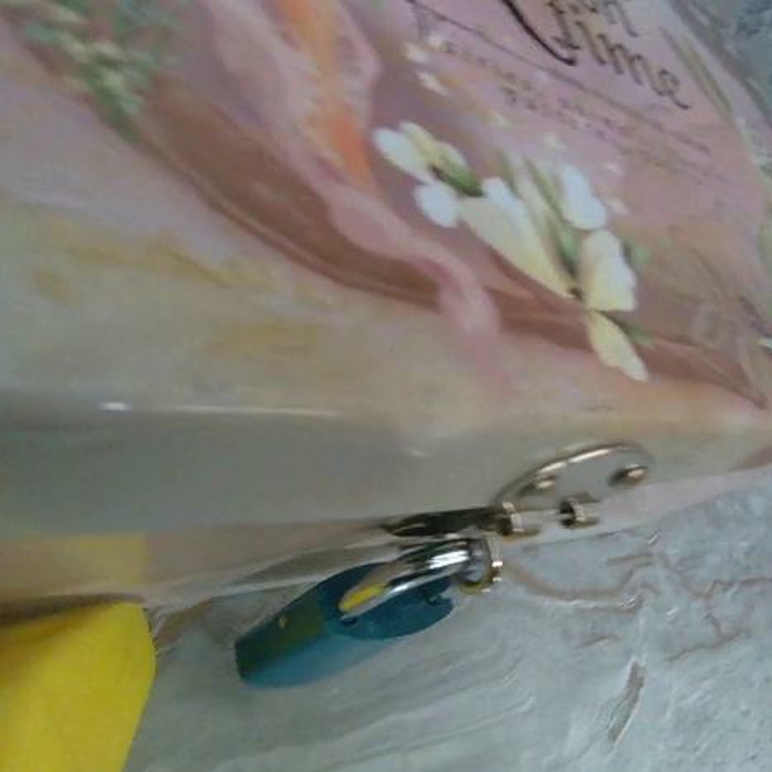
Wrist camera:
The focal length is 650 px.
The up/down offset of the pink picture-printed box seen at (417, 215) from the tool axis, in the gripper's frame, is 6 cm up.
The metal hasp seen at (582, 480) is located 3 cm from the end effector's fingertips.
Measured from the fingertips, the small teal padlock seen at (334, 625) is 2 cm away.
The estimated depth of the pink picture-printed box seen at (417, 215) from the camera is 7 cm.
